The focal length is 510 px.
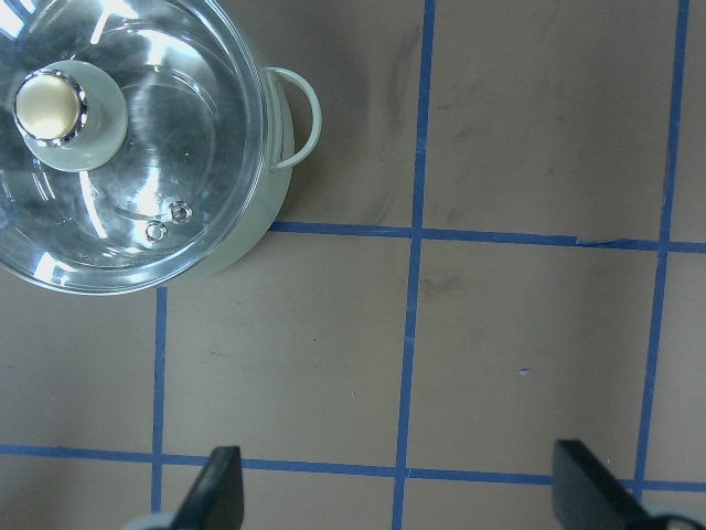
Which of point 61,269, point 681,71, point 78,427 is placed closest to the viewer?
point 61,269

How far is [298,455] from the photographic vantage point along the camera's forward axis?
50.7cm

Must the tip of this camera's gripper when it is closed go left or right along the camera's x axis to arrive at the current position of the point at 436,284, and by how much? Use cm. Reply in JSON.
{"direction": "right", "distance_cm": 6.3}

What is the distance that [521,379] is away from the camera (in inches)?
19.60

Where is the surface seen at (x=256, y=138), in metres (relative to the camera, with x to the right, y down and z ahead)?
(-0.072, -0.086, 0.358)

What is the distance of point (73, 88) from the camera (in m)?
0.29

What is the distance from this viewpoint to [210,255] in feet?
1.19

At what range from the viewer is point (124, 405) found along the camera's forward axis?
506 millimetres

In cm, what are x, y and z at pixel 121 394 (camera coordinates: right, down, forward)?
(-23.6, 13.2, 50.5)

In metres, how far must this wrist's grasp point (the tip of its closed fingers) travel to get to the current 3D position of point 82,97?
0.27

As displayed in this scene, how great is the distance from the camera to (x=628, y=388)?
1.631 ft

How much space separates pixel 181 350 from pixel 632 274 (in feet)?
1.46

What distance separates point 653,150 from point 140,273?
46.1 cm

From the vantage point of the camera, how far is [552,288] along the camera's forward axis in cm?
49.1

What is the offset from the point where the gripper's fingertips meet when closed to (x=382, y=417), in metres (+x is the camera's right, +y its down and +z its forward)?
(0.011, 0.094, 0.343)

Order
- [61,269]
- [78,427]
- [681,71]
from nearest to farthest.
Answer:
[61,269] → [681,71] → [78,427]

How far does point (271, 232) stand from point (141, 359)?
0.592 ft

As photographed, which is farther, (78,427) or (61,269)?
(78,427)

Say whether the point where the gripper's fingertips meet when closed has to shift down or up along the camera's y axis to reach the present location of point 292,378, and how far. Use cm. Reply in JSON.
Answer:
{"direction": "down", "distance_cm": 5.4}

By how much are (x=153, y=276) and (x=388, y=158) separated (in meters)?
0.24

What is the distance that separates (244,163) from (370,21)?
21.1 cm

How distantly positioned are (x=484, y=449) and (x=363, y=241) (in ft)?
0.78

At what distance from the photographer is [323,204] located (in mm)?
487

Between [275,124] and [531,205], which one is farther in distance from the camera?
[531,205]

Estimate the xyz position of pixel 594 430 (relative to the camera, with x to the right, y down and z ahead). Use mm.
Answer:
(230, 166, 501)

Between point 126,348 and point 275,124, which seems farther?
point 126,348

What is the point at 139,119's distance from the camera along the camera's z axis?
0.37 meters
